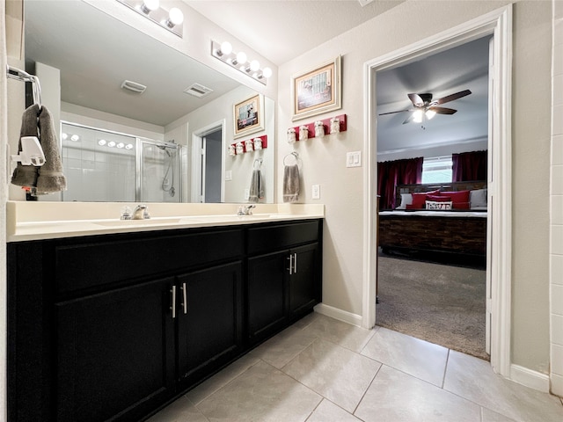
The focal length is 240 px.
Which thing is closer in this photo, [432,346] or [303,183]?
[432,346]

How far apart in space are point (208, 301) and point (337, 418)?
2.47ft

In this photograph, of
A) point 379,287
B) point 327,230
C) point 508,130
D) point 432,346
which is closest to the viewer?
point 508,130

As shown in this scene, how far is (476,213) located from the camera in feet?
12.4

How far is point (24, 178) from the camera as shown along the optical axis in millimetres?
909

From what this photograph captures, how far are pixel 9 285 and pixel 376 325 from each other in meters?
2.00

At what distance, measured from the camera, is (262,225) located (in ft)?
4.81

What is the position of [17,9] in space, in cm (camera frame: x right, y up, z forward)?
(-97, 74, 88)

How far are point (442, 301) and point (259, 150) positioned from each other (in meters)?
2.23

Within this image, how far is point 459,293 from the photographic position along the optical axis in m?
2.46

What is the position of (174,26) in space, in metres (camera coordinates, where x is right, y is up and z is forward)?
(-0.70, 1.21, 1.57)

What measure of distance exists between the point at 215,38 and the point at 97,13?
76cm

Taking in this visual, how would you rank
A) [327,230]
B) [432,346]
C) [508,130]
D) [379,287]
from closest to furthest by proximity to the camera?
[508,130]
[432,346]
[327,230]
[379,287]

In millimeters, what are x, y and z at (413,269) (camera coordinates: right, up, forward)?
(1845, -821, 3361)

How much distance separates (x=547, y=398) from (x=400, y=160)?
6339 mm

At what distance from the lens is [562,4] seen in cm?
113

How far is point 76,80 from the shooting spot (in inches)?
50.6

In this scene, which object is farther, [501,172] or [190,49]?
[190,49]

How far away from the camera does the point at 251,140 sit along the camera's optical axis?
217cm

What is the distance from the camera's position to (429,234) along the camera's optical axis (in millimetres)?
3936

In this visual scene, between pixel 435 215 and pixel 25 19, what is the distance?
15.5 feet

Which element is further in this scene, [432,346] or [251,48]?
[251,48]

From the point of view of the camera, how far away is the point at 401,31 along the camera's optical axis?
5.32 ft
